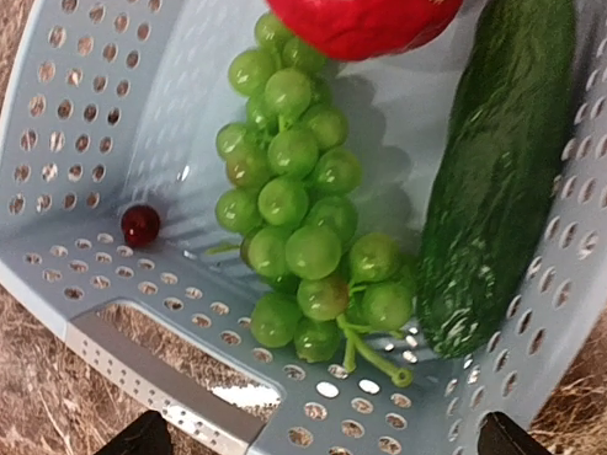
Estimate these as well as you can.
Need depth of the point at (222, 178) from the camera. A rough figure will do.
The estimated depth of the point at (222, 178) from the camera is 8 inches.
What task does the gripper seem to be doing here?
Picking produce from a basket
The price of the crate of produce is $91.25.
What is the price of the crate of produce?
The crate of produce costs $91.25.
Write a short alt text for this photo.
A bunch of green grapes lies in a pale plastic basket beside a cucumber, a small red berry and a shiny red item.
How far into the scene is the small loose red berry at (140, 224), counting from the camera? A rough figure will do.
The camera's distance to the small loose red berry at (140, 224) comes out to 8 inches.
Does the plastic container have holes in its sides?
Yes, the sides of the container have many small holes.
